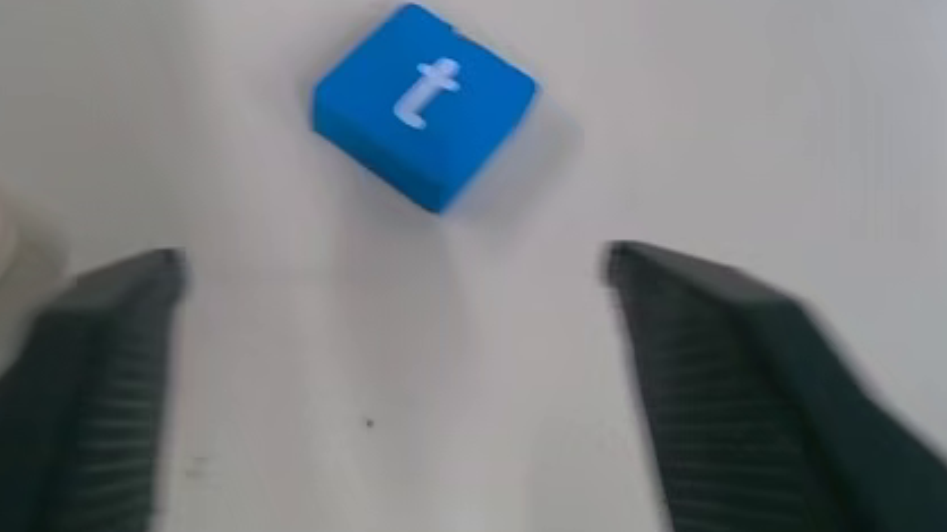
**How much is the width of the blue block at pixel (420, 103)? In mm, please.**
Approximately 32 millimeters

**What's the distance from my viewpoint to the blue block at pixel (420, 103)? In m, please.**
Approximately 0.163 meters

